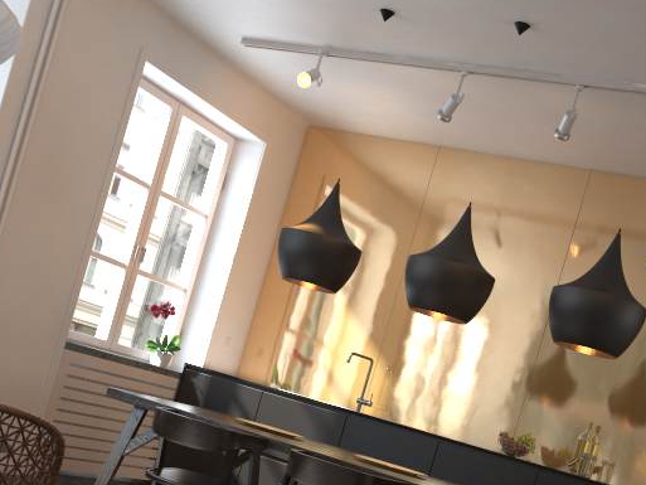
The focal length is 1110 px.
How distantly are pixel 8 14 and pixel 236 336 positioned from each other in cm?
515

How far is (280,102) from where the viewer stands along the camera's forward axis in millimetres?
7915

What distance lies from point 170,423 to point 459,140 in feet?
11.8

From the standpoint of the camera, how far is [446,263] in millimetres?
4942

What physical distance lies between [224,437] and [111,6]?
9.36 ft

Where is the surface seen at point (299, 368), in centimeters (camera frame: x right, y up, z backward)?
(-17, -89, -785)

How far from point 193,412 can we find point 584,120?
2.85 metres

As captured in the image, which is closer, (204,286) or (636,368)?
(636,368)

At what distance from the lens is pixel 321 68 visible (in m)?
6.86

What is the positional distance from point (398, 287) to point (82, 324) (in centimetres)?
4457

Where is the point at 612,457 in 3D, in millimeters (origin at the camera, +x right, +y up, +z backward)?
(1778, -1311, -6729)

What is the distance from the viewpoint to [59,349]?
251 inches

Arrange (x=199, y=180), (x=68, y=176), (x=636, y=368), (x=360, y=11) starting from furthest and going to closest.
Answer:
(x=199, y=180) → (x=636, y=368) → (x=68, y=176) → (x=360, y=11)

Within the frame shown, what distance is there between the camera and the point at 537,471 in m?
6.21

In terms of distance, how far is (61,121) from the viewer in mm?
6129

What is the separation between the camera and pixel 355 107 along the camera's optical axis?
7487 millimetres

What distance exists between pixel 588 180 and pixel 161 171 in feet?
8.97

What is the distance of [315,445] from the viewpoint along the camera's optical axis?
5233mm

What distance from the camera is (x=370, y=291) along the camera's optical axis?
305 inches

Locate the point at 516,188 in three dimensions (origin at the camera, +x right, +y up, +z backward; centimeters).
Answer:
(127, 35, -747)

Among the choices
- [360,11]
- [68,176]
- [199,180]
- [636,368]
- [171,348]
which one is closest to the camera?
[360,11]

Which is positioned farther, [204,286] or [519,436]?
[204,286]

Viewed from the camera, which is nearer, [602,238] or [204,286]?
[602,238]
